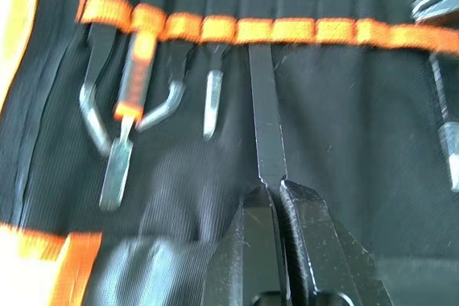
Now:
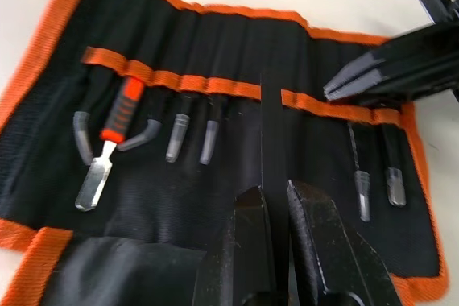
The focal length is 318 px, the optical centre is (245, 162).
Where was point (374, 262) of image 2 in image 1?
on the gripper
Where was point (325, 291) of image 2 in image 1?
on the gripper
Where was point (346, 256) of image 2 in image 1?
on the gripper
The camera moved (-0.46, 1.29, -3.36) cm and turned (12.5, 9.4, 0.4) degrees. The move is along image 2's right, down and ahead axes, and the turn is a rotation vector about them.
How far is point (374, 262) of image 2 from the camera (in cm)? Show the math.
Same point in image 1: it moves with the camera, so can't triangulate
Estimated depth ≈ 6.3 cm
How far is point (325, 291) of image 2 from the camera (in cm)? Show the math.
Same point in image 1: it moves with the camera, so can't triangulate
Estimated depth ≈ 5.7 cm
